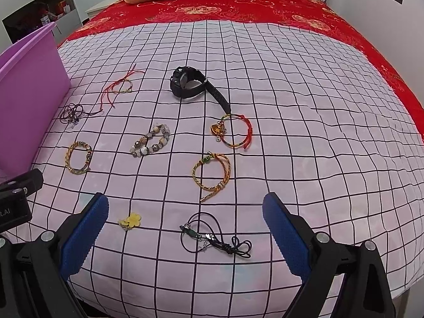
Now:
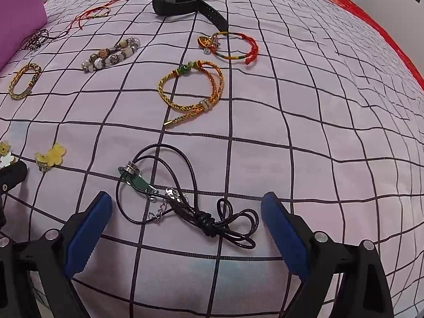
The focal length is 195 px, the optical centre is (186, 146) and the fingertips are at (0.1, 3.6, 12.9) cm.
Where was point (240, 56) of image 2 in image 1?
[240, 143]
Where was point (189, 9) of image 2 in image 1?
[199, 90]
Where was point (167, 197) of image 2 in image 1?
[207, 238]
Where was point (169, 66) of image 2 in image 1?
[195, 156]
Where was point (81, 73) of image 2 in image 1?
[130, 156]
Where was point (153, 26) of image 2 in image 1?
[174, 108]
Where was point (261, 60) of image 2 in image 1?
[254, 140]
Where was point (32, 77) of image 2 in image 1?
[86, 155]
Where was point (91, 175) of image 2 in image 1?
[163, 231]
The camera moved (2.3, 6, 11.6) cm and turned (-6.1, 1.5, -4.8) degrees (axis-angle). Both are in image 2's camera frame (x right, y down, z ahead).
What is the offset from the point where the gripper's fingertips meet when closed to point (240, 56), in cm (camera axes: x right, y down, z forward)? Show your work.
In image 1: (240, 143)
Lens distortion: too large to triangulate
Depth by eye ≈ 17.5 cm
Right of the camera ≈ 5.4 cm
Down from the camera ≈ -8.9 cm
Offset = (right, down, depth) − fingertips = (5.4, -8.9, 17.5) − (0.1, 3.6, 12.9) = (5.3, -12.5, 4.6) cm
Between the fingers? no
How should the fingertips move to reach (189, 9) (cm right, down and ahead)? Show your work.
In image 1: (199, 90)
Lens distortion: too large to triangulate
Depth by eye ≈ 23.6 cm
Right of the camera ≈ 0.5 cm
Down from the camera ≈ -20.1 cm
Offset = (right, down, depth) − fingertips = (0.5, -20.1, 23.6) − (0.1, 3.6, 12.9) = (0.4, -23.7, 10.7) cm
Between the fingers? no
